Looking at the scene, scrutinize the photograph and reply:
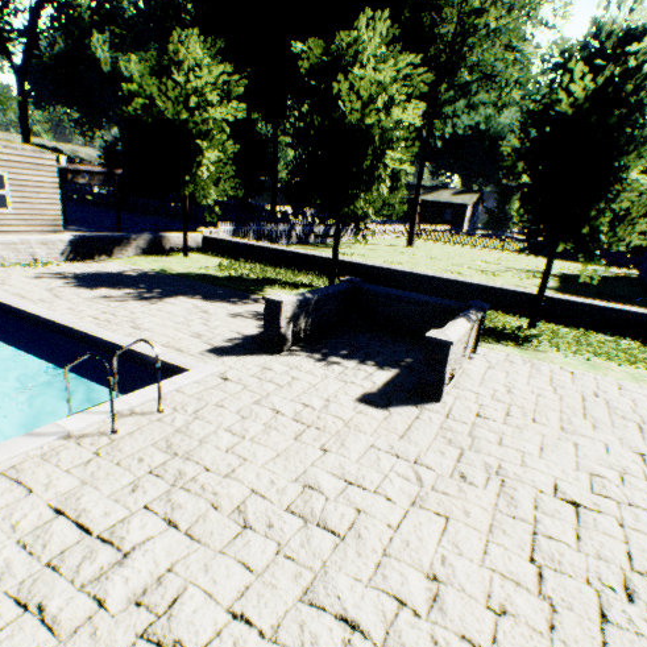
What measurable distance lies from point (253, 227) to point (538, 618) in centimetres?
2200

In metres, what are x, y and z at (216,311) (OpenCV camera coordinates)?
(-2.64, -0.27, 10.50)

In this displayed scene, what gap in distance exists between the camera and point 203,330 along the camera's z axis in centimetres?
901

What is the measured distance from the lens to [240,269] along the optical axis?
1647cm

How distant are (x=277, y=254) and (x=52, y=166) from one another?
36.0 ft

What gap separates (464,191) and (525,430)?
2557 inches

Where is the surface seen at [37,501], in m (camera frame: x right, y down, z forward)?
(-2.63, 1.64, 3.80)

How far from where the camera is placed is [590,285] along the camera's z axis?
23241 millimetres

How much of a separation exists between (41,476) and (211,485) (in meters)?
1.66

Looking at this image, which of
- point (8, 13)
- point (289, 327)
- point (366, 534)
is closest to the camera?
point (366, 534)

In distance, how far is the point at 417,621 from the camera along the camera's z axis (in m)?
2.99

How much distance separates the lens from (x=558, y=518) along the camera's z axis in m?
4.26

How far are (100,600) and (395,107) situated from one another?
14196 millimetres

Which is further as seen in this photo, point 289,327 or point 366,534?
point 289,327

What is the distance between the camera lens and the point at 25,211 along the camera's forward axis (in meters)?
18.8

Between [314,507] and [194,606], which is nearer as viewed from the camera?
[194,606]

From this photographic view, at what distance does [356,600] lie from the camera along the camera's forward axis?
123 inches

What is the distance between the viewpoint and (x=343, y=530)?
3814 mm

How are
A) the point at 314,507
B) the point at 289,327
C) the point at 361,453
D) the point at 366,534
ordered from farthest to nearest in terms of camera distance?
the point at 289,327 > the point at 361,453 > the point at 314,507 > the point at 366,534

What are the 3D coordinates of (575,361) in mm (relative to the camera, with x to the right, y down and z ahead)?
(5767, 894, 9553)

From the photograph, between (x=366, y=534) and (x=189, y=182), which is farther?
(x=189, y=182)

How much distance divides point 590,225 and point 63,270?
1516cm

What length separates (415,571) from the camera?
3437 mm
